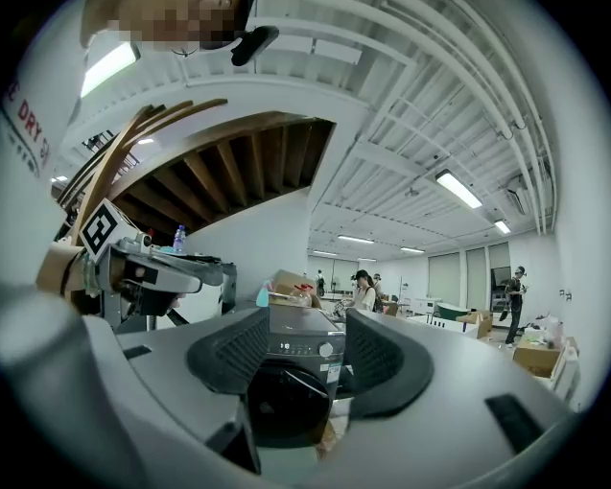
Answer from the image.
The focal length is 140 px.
Judging by eye, the dial seen at (326, 350) is 0.57 m from the camera.
From where the picture was taken, the point at (409, 194) is about 1.61 m away.
The distance between the camera and the point at (322, 324) comes out to 0.75 m.
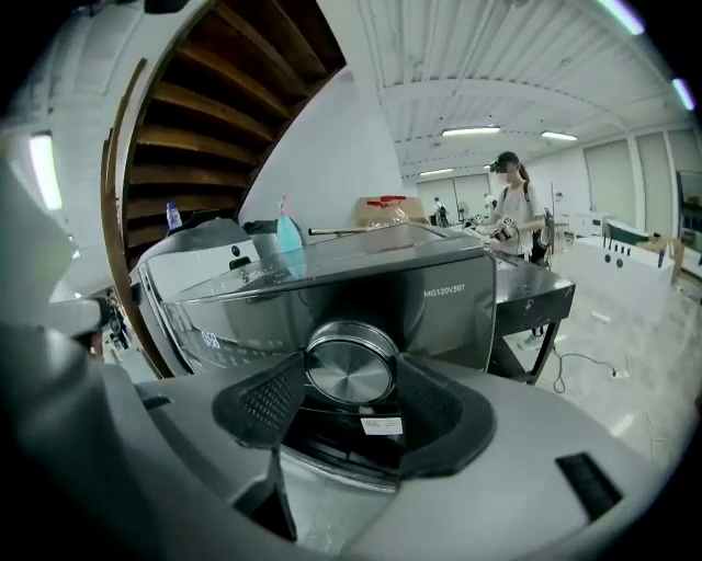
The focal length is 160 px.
Judging by eye, the round brushed-metal dial seen at (351, 369) is 0.09 m from the camera.
From where the picture was taken, the point at (355, 162) is about 1.42 m away.
The distance between the camera and the point at (298, 296) comes out to 0.11 m.
